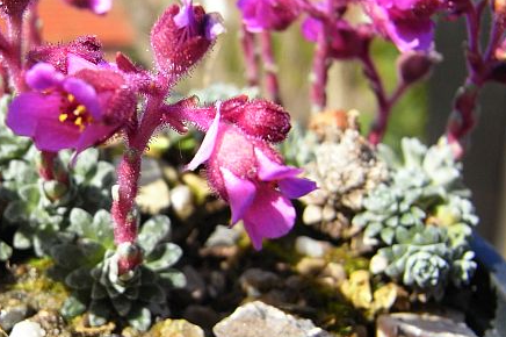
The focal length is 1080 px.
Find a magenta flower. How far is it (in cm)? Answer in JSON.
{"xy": [251, 180], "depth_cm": 10.7}
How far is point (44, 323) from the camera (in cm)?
13.1
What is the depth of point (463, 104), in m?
0.145
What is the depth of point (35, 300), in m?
0.136
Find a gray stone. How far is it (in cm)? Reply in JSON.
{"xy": [275, 331], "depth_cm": 13.0}
